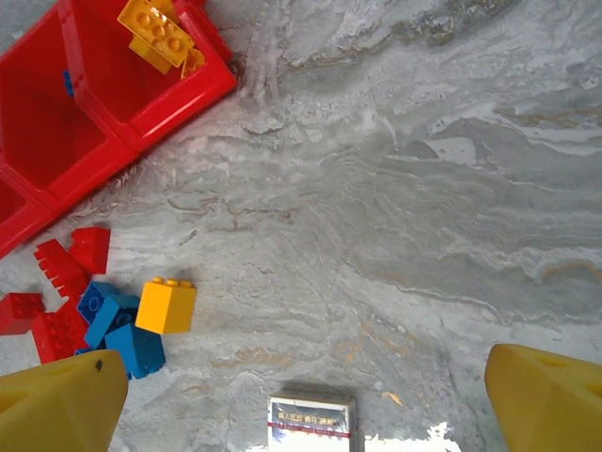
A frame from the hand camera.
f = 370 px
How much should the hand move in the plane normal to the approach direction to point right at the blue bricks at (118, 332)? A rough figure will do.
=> 6 inches to the left, 6 inches down
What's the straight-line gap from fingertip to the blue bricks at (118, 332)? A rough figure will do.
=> 11 inches
